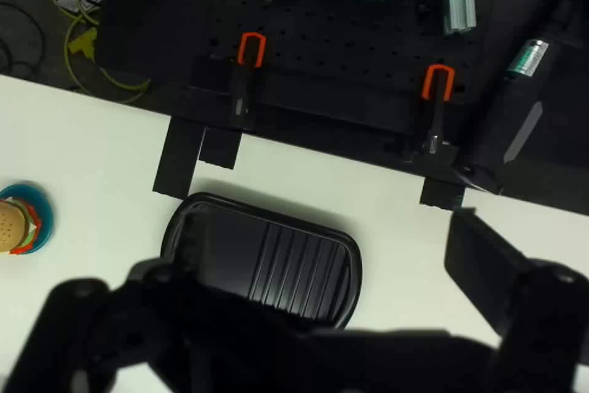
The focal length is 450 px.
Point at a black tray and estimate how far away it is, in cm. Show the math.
Pixel: (300, 269)
Opposite edges: (169, 220), (359, 288)
Size in the image = sqrt((359 - 169)^2 + (288 - 220)^2) = 202 px
True size: about 26.0 cm
Distance = focal length * true size / size in the image = 450 * 26.0 / 202 = 57.9 cm
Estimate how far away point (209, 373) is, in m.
0.098
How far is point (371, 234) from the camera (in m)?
0.589
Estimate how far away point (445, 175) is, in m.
0.570
